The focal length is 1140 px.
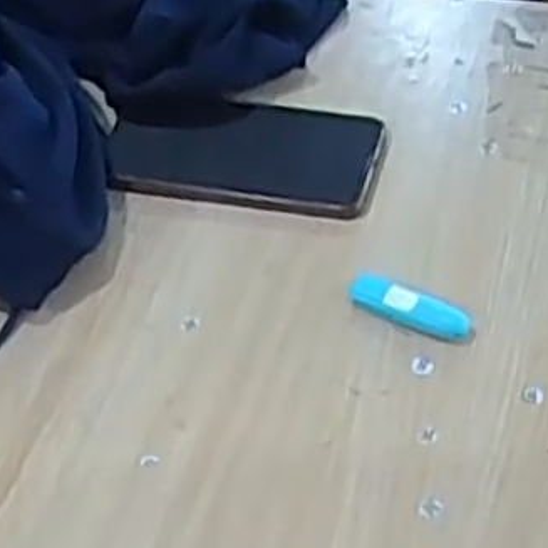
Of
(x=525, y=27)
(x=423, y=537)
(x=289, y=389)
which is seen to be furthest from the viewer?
(x=525, y=27)

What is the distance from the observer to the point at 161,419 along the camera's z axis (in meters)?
0.591

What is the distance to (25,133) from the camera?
0.645 meters

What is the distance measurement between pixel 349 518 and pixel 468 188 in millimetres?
221

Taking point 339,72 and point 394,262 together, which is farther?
point 339,72

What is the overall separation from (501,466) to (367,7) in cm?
35.9

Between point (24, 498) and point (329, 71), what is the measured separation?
330mm

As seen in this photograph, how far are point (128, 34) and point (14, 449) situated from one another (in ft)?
0.883

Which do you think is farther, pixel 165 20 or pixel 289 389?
pixel 165 20

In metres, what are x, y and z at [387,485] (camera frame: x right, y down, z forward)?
(0.056, 0.104, 0.555)

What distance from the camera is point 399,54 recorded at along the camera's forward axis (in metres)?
0.749

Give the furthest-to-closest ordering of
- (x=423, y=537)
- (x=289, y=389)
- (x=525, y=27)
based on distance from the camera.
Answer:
(x=525, y=27)
(x=289, y=389)
(x=423, y=537)

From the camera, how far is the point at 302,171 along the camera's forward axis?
0.667 meters

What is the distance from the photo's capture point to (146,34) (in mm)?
719

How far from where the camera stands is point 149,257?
66.6 centimetres

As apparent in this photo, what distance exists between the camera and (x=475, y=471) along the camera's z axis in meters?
0.551

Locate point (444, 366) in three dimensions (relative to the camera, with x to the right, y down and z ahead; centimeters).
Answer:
(8.9, 4.8, 59.1)

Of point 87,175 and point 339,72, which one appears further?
point 339,72

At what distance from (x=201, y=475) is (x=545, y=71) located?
33.9 cm

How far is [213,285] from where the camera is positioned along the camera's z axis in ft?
2.096

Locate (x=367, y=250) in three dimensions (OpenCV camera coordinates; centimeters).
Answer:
(5.2, -1.3, 63.2)

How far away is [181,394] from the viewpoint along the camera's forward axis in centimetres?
60.0

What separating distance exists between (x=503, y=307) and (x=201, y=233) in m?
0.181
